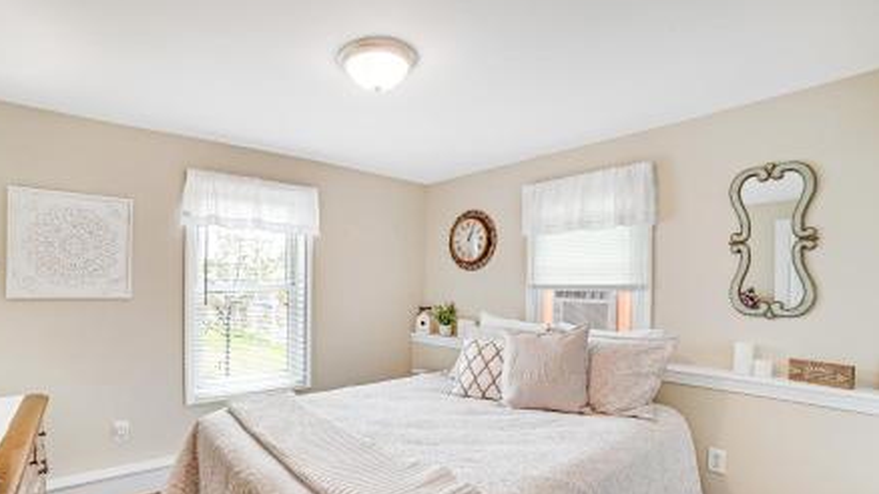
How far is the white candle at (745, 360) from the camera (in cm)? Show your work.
Endpoints: (744, 341), (742, 374)
True size: about 17.3 cm
Apparent size = sqrt((744 - 742)^2 + (374 - 341)^2) = 33 px
Focal length: about 450 px
Distance = focal length * true size / apparent size = 450 * 17.3 / 33 = 235.9 cm
